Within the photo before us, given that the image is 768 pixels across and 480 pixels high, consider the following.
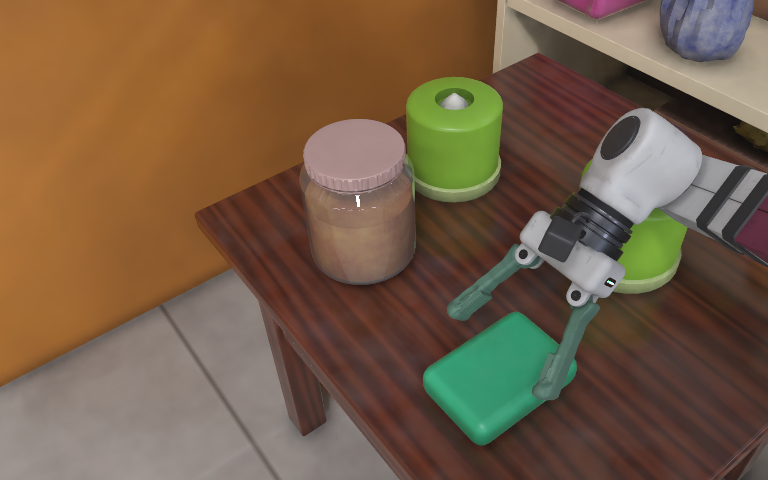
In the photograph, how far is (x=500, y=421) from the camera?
62.2cm

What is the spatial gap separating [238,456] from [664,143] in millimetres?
885

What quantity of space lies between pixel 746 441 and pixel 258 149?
0.990 metres

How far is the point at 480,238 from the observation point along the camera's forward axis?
832 mm

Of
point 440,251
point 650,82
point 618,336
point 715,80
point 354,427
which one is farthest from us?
point 650,82

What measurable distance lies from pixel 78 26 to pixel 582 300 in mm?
838

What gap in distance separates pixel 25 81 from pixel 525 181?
737mm

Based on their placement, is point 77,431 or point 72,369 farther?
point 72,369

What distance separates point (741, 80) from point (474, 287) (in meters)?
0.670

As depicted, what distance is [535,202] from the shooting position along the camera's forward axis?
87.3 centimetres

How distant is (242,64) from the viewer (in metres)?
1.227

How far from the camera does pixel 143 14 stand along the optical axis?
3.517 ft

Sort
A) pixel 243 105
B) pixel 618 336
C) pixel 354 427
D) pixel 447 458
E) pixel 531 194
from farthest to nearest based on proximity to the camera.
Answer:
pixel 243 105 → pixel 354 427 → pixel 531 194 → pixel 618 336 → pixel 447 458

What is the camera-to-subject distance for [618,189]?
1.898ft

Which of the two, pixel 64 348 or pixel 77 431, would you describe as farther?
pixel 64 348

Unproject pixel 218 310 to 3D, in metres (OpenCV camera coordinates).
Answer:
(-0.334, 0.142, 1.403)

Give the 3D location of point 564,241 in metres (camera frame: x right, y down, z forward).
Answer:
(0.138, 0.001, 0.530)

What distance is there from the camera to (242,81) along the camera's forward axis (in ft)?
4.088

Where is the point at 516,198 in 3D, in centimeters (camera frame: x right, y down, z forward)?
(16.8, -5.3, 88.1)

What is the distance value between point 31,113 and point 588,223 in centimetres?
86.4

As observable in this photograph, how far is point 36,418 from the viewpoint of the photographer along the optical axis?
4.073 feet

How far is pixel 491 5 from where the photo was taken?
152.4 cm

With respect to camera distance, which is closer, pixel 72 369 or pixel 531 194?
pixel 531 194
